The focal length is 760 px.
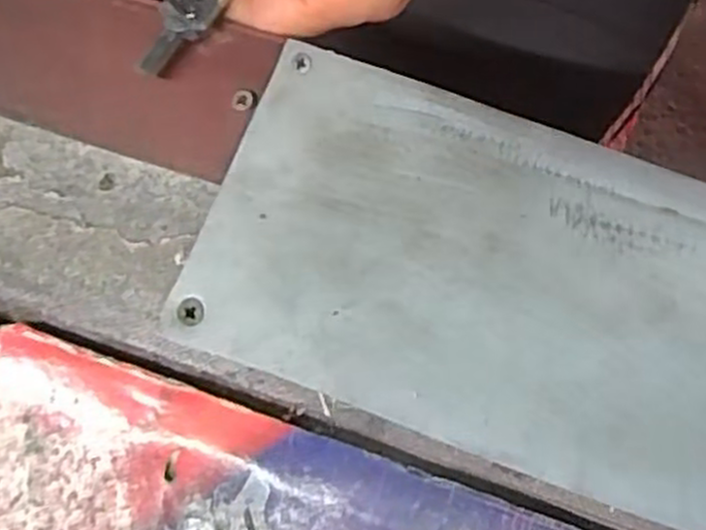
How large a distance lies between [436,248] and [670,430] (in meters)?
0.083

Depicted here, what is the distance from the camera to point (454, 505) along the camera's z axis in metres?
0.214

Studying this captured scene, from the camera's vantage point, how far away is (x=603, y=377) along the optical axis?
204 mm

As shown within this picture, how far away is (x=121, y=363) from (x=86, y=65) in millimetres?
95

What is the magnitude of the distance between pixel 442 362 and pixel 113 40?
5.78 inches

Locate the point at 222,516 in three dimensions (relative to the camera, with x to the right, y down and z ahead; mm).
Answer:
(-33, 69, 232)

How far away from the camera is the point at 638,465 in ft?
0.652

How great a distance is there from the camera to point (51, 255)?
25.8cm

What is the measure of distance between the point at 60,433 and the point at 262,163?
9.5 centimetres

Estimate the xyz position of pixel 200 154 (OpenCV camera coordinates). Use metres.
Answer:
(-0.044, -0.034, 0.247)

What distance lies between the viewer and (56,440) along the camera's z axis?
24.6cm

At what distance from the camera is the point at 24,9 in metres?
0.268

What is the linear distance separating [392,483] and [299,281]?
62mm

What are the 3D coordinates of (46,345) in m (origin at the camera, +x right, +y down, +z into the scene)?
(-0.085, 0.022, 0.248)

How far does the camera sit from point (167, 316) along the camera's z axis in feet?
0.781

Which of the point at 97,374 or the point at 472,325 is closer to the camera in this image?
the point at 472,325

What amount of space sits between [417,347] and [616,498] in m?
0.068

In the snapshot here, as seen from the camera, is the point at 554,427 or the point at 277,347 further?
the point at 277,347

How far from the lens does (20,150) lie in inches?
10.41

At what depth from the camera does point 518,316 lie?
0.212 meters
